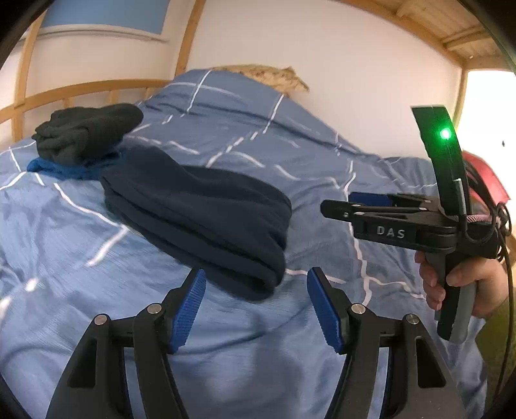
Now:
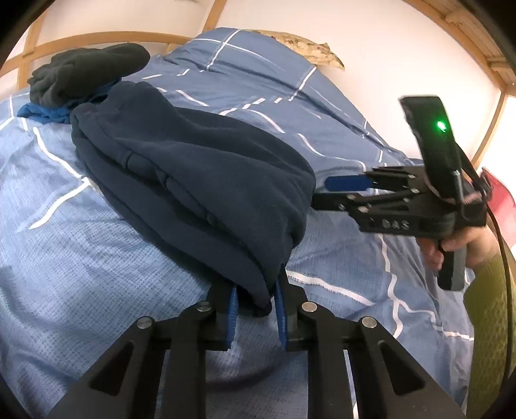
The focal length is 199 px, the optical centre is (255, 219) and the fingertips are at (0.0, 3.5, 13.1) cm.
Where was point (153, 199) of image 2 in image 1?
[187, 236]
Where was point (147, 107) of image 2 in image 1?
[161, 168]
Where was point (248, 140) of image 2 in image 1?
[238, 186]
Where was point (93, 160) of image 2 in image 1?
[131, 212]
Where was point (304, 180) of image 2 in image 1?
[280, 209]
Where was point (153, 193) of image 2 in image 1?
[186, 233]
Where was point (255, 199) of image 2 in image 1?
[252, 230]
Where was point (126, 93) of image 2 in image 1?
[141, 156]
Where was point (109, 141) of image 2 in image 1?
[147, 200]
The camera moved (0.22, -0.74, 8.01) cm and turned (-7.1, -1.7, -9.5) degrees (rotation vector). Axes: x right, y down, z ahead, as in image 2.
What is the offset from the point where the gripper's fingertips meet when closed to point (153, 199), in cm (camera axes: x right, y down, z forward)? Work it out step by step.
Match in image 1: (187, 236)
Lens distortion: too large to triangulate
Depth ~ 11.2 cm
Right of the camera ~ -6.4 cm
Down from the camera ~ -1.3 cm
From the fingertips = (right, down, depth) - fingertips = (-6.4, -1.3, 11.2) - (0.0, 3.5, 13.1) = (-6.4, -4.8, -1.9) cm
Between the fingers? no
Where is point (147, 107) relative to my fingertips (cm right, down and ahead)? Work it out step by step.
Match in image 1: (161, 168)
Lens distortion: too large to triangulate
Depth ~ 13.9 cm
Right of the camera ~ -9.7 cm
Down from the camera ~ -10.1 cm
From the fingertips = (right, down, depth) - fingertips = (-9.7, -10.1, 13.9) - (0.0, 3.5, 13.1) = (-9.7, -13.6, 0.8) cm
Between the fingers? no
